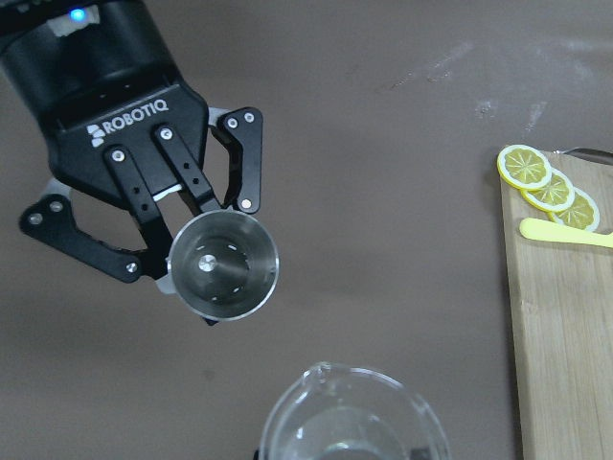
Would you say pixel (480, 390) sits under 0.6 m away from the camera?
Yes.
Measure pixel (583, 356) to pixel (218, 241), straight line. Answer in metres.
0.369
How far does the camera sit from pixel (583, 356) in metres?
0.407
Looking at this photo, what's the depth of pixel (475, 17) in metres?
0.596
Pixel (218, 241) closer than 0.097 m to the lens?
No.
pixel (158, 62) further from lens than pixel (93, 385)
No.
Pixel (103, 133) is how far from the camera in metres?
0.212
